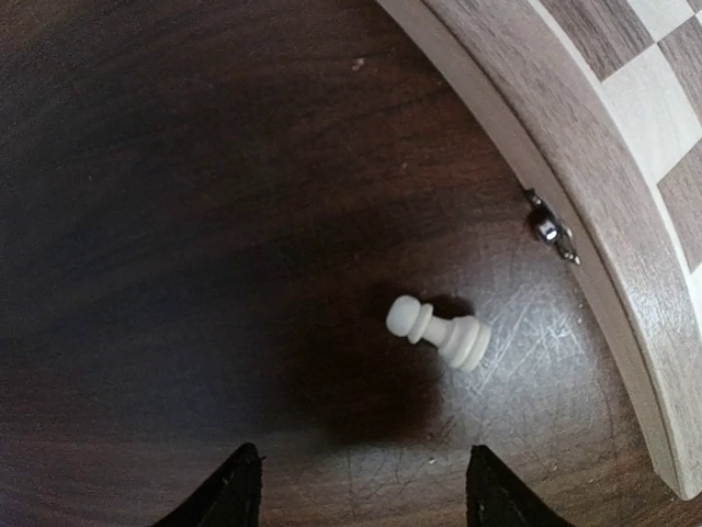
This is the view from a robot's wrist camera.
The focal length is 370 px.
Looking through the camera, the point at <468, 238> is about 10.3 cm away.
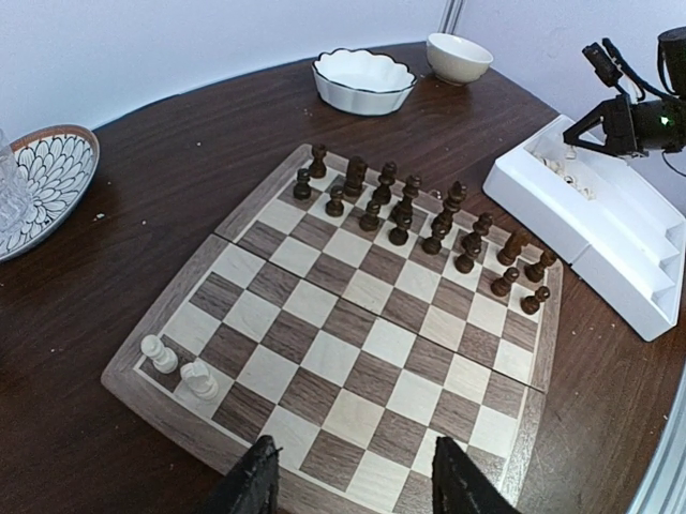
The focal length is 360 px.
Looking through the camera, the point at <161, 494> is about 18.1 cm away.
